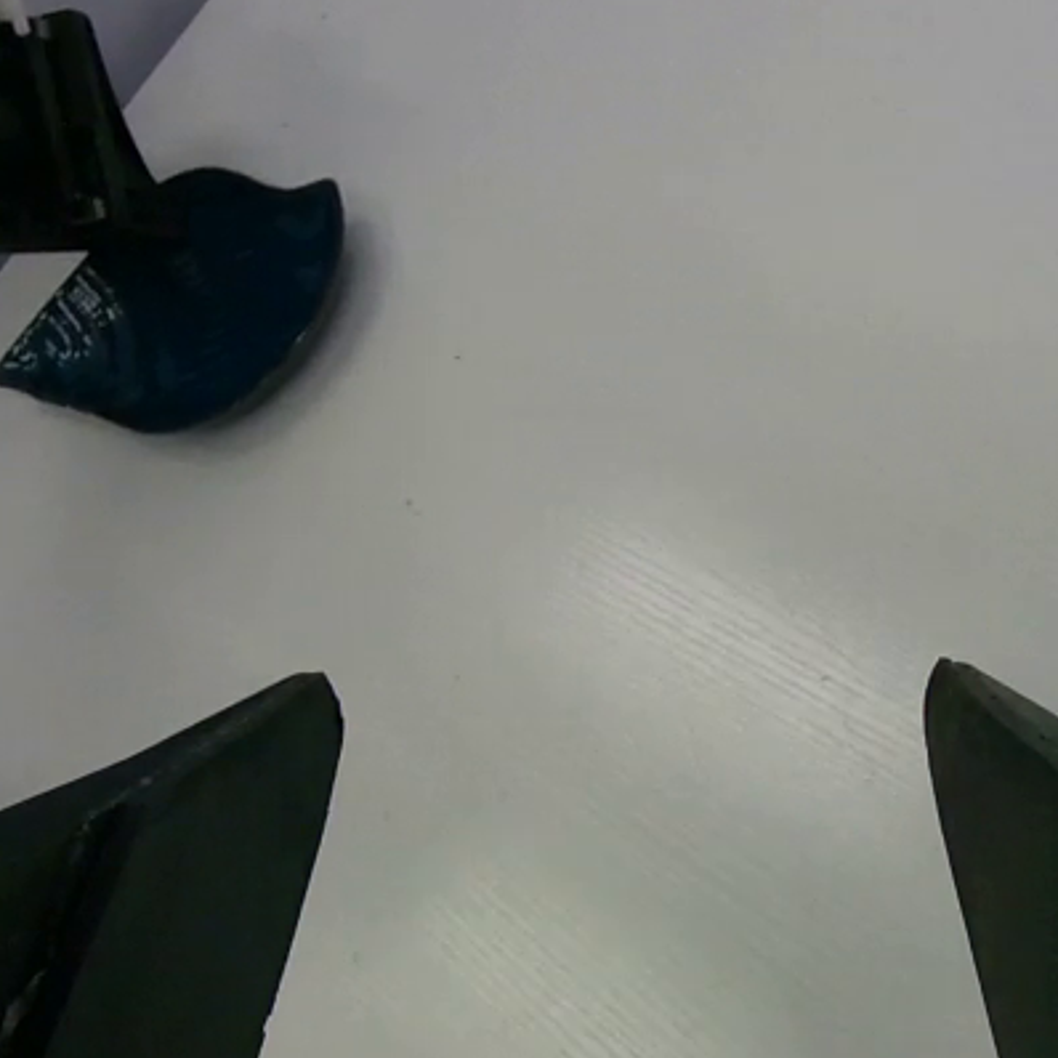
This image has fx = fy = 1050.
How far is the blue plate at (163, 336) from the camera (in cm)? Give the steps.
Actual size ≈ 15.3 cm
Edge pixels: (98, 417), (295, 190)
Size in the image = √((295 − 98)² + (417 − 190)²) = 301 px
Depth = focal length × actual size / size in the image = 1050 × 15.3 / 301 = 53.4 cm
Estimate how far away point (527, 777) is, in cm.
42.0
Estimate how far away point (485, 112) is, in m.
0.55
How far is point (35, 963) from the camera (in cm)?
7.9
